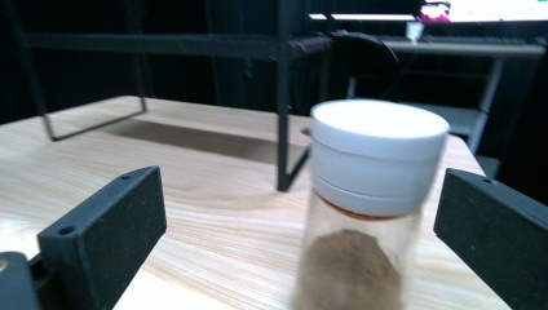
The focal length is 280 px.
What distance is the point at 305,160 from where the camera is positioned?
0.437m

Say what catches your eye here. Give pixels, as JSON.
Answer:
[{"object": "white screw lid", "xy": [378, 146]}]

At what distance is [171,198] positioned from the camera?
0.332 metres
